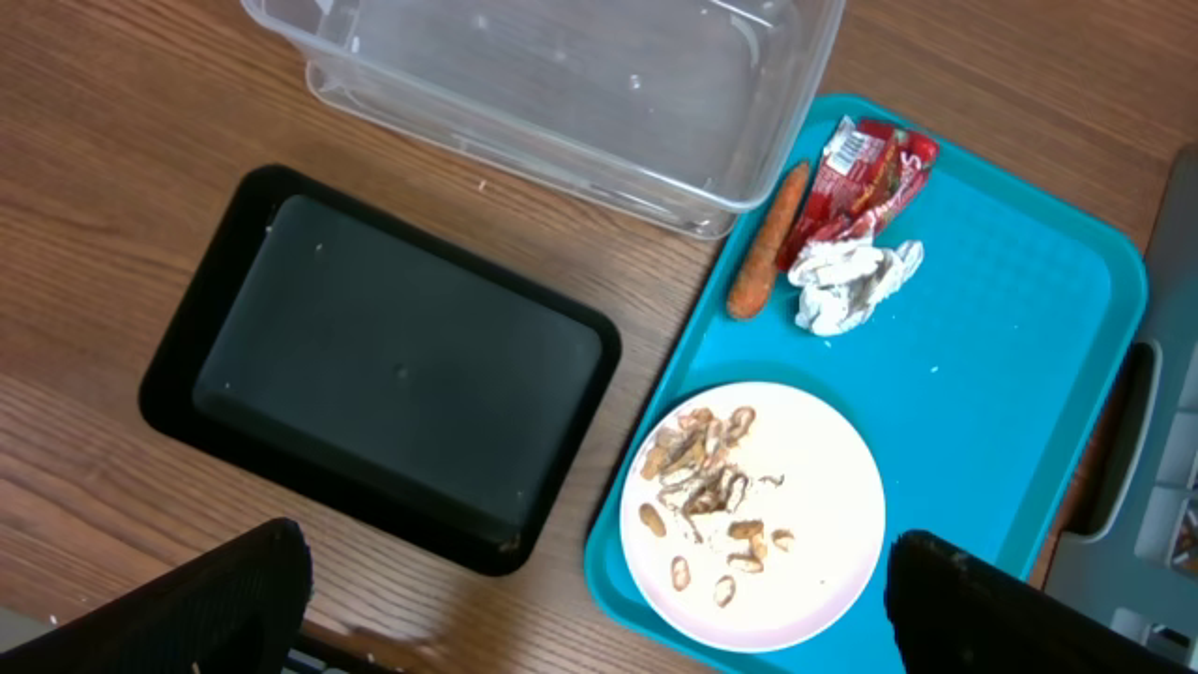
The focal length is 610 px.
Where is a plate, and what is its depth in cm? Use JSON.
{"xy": [805, 448], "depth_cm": 43.2}
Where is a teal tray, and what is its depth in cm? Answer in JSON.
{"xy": [966, 380], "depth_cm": 45.2}
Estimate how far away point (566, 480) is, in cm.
43.2
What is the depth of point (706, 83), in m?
0.444
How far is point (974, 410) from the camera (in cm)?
45.2
